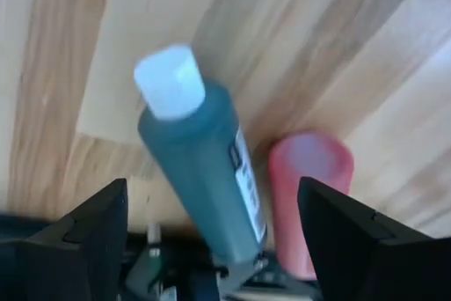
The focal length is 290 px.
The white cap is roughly 27 mm across.
